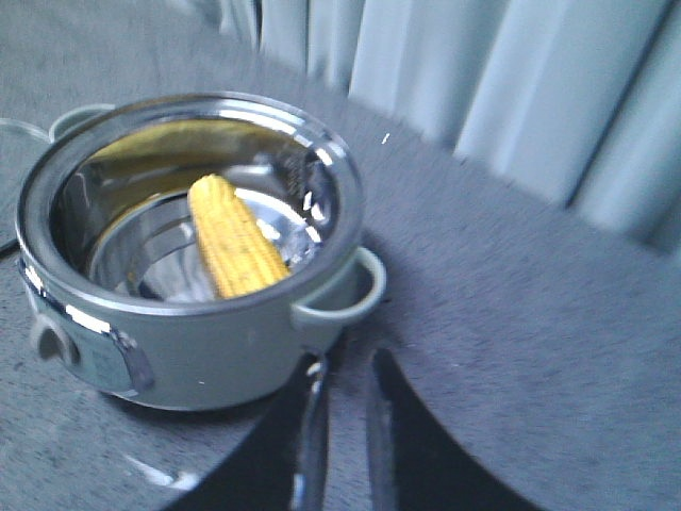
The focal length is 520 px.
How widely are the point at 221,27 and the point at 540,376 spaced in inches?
27.37

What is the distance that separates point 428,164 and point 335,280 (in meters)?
0.344

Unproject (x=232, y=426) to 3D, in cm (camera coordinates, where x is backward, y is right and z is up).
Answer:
(-39.2, -8.4, -13.6)

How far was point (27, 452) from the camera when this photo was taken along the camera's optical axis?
1.196 ft

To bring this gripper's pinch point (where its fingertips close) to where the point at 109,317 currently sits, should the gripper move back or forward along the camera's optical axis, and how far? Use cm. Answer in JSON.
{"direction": "forward", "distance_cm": 18.3}

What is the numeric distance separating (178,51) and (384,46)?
321mm

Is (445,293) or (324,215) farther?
(445,293)

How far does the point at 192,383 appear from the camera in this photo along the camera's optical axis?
341mm

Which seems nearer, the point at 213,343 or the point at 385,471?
the point at 385,471

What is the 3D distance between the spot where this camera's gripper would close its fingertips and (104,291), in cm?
22.9

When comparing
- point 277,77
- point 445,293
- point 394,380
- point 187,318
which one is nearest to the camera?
point 394,380

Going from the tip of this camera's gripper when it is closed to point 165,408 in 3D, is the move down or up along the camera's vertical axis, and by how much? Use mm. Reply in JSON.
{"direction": "down", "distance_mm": 81}

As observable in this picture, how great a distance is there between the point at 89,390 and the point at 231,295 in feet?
0.479

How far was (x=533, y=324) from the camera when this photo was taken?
1.593 ft

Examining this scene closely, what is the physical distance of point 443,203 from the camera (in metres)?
0.596

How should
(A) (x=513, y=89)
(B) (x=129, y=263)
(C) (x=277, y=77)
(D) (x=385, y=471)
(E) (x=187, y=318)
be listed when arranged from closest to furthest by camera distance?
(D) (x=385, y=471), (E) (x=187, y=318), (B) (x=129, y=263), (A) (x=513, y=89), (C) (x=277, y=77)

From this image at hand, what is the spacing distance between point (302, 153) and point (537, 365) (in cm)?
27.2

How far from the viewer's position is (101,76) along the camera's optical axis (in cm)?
70.8

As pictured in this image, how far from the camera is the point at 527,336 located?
0.475m

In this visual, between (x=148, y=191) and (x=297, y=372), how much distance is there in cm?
40.0

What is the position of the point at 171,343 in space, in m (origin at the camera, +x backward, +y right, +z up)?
(-0.309, -0.102, -0.058)

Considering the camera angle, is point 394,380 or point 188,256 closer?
point 394,380

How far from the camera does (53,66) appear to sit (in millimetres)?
714

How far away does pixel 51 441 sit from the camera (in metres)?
0.372

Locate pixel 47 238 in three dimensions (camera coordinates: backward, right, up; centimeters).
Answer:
(-32.9, -18.6, 0.3)

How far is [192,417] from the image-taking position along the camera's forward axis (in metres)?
0.394

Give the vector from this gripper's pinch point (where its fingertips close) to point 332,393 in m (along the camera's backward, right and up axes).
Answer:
(-0.301, -0.011, -0.088)
